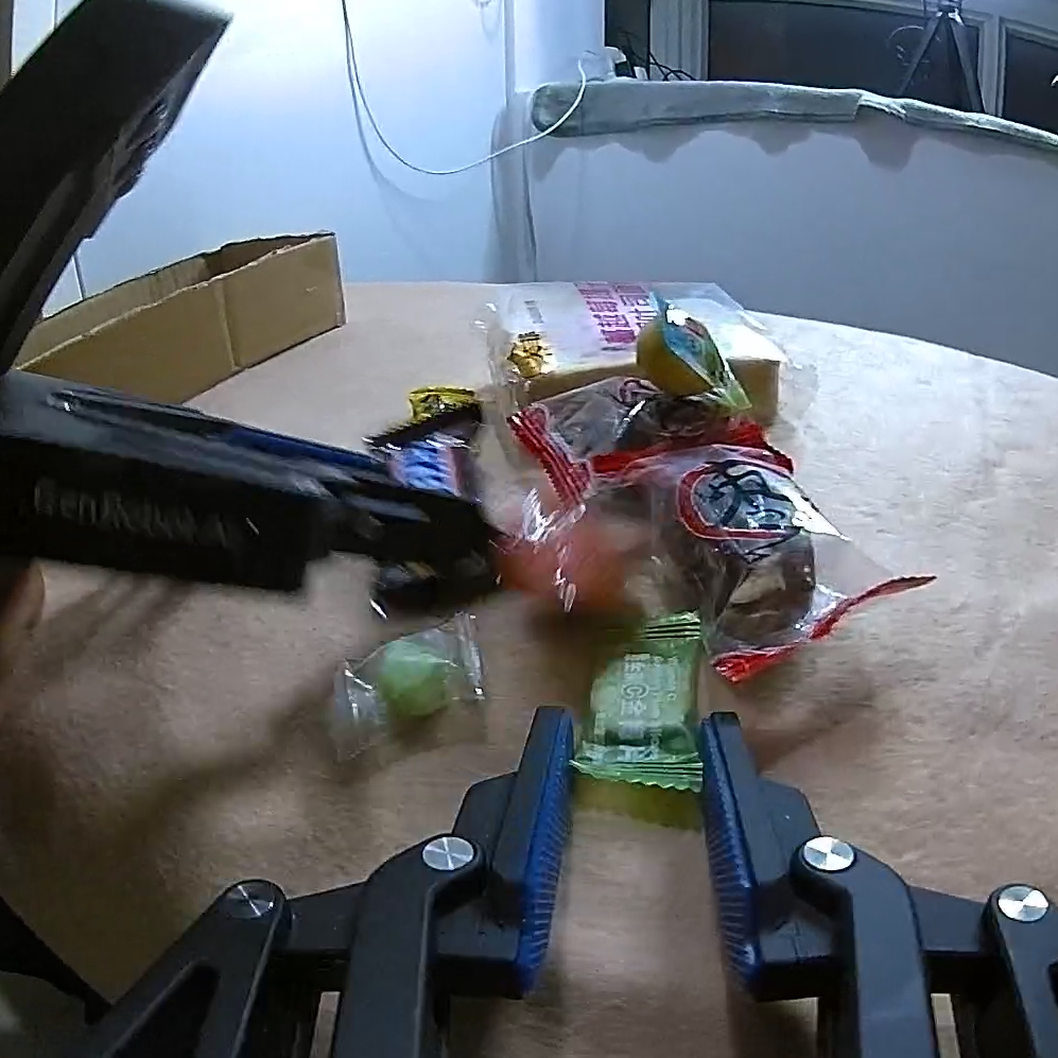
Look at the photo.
Which direction, left or right as seen in the image, should the round green candy @ (x=414, y=677) be nudged to get it closer to the green wafer packet @ (x=638, y=734)?
A) left
B) right
B
Listing the round green candy @ (x=414, y=677) and the green wafer packet @ (x=638, y=734) by position from left to right, someone accidentally reversed the order. Which ended up last, the green wafer packet @ (x=638, y=734) or the round green candy @ (x=414, y=677)?
A) the round green candy
B) the green wafer packet
A
Suppose the cardboard box @ (x=173, y=332) gets flicked horizontally so it crosses the whole picture before leaving. Does it go left or right?
A) right
B) left
A
A vertical line starts at the photo's centre and slides sideways. To reach a side edge without ever crossing the cardboard box @ (x=173, y=332), which way should it slide, left or right?
A) left
B) right
B
